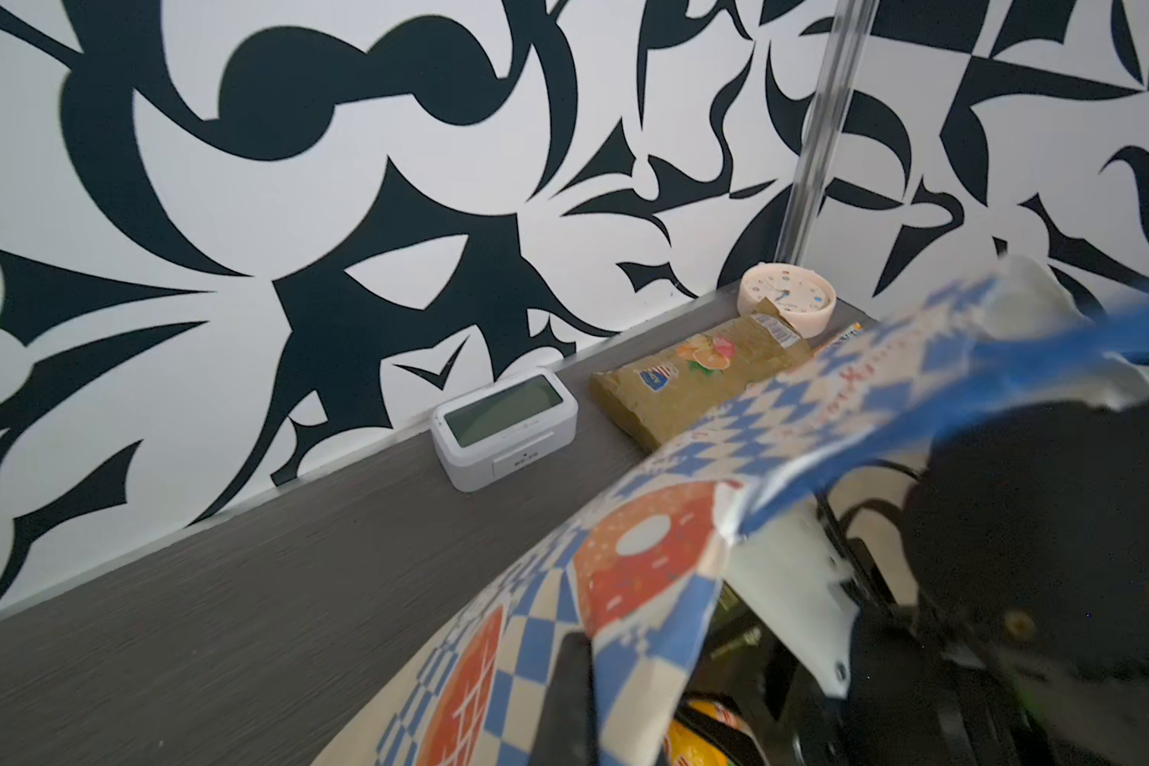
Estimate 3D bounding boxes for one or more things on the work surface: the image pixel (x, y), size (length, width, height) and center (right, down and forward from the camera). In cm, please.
- white digital clock: [481, 437], [13.6, 7.8, 4.7], [-6.8, 4.9, 51.3] cm

